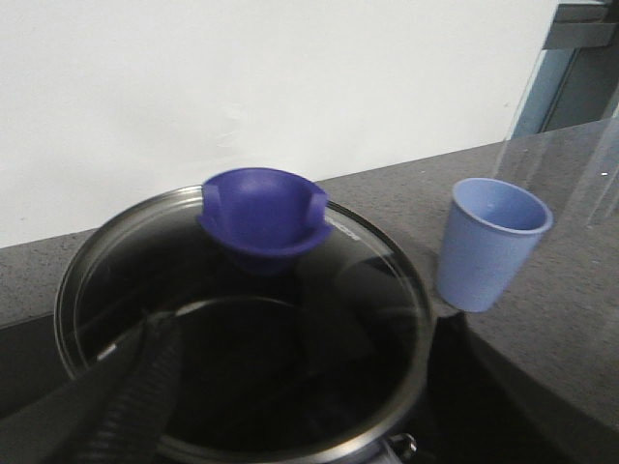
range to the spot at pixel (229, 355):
30.2 cm.
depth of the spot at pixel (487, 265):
39.5 cm.
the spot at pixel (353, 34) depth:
49.6 cm.
